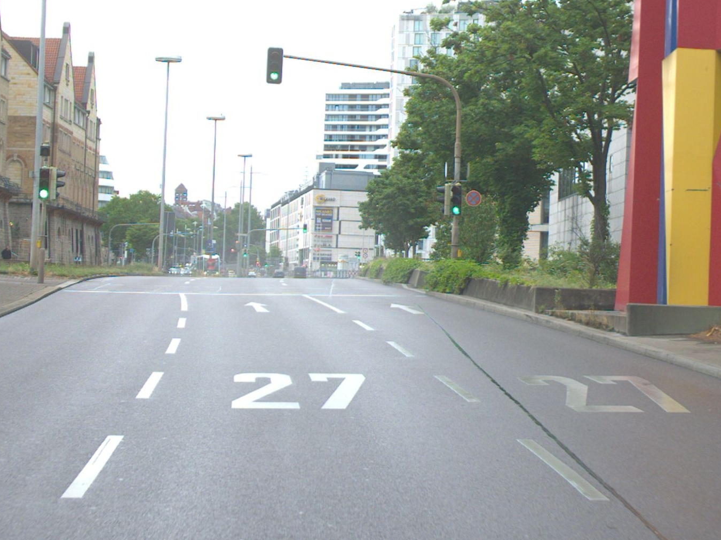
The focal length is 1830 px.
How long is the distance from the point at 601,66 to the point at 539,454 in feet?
100

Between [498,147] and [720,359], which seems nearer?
[720,359]

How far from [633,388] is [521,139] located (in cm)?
3774

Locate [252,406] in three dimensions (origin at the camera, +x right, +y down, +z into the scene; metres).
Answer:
(-0.94, 1.18, 15.87)

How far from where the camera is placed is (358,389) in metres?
17.9

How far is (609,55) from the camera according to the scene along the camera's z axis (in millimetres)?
40966

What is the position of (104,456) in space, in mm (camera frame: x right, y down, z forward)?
(-1716, 1242, 12267)

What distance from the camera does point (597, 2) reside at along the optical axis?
41.8 m

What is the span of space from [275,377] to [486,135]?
38380 millimetres

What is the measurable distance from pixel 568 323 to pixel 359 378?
35.5 ft

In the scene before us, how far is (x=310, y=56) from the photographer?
162 feet

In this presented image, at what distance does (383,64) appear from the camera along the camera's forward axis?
4951 centimetres

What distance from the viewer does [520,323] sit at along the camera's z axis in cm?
3068

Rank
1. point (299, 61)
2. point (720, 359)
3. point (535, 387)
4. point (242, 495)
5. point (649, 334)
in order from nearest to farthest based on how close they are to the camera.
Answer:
point (242, 495), point (535, 387), point (720, 359), point (649, 334), point (299, 61)

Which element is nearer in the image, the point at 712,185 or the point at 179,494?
the point at 179,494

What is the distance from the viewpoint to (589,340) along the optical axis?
86.9 feet

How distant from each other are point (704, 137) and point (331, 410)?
1342cm

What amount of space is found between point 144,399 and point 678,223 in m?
16.6

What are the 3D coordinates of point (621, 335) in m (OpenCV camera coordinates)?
(3.69, 0.92, 25.88)

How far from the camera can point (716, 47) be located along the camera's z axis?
89.5 ft

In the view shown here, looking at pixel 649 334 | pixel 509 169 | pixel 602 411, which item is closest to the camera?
pixel 602 411

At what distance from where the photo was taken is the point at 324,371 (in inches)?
789
